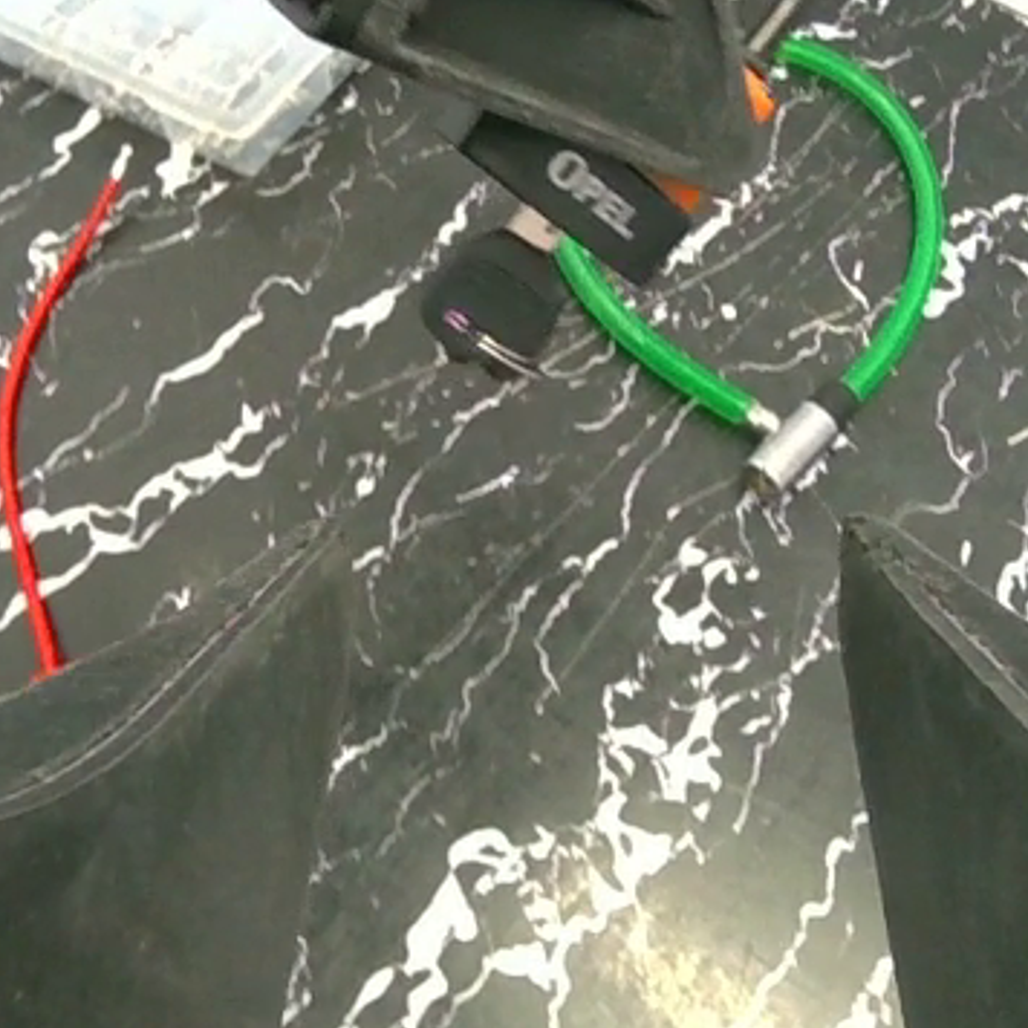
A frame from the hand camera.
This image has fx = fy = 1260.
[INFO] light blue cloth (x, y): Can't see any light blue cloth.
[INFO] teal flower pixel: No teal flower in this image.
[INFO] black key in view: Yes.
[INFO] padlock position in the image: (746, 96)
